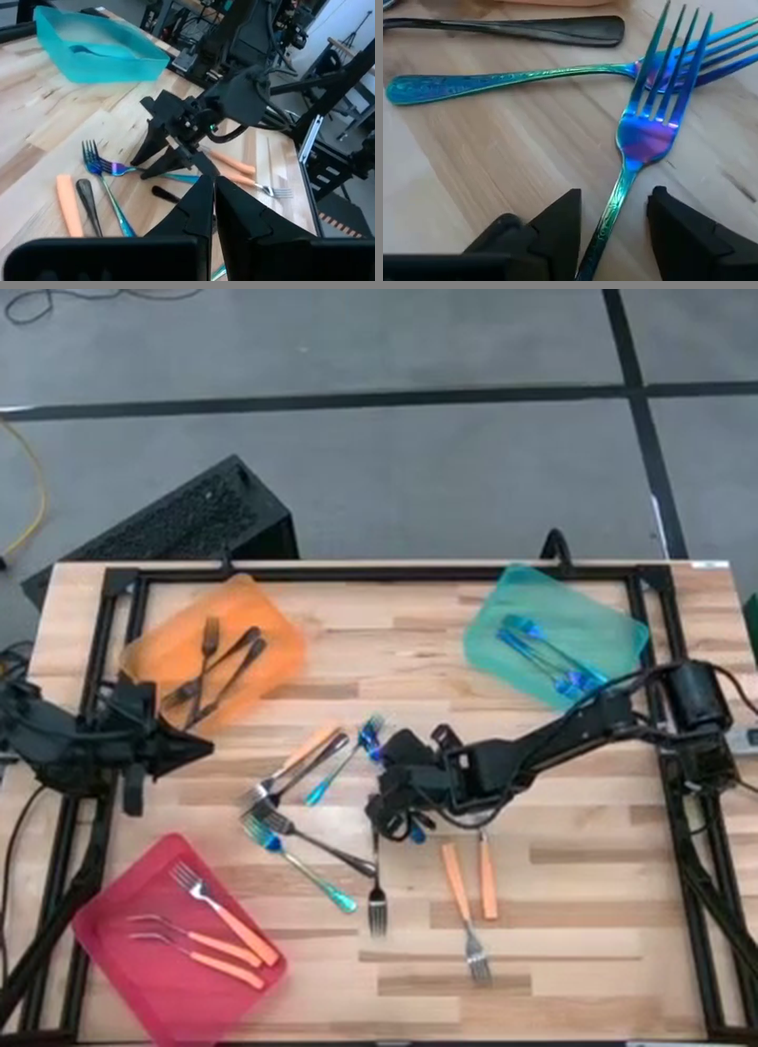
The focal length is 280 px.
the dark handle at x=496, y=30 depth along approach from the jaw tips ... 4.4 cm.
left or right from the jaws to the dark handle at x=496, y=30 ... Left.
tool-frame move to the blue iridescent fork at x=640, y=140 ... 1.0 cm right, 2.4 cm up and 0.3 cm forward.
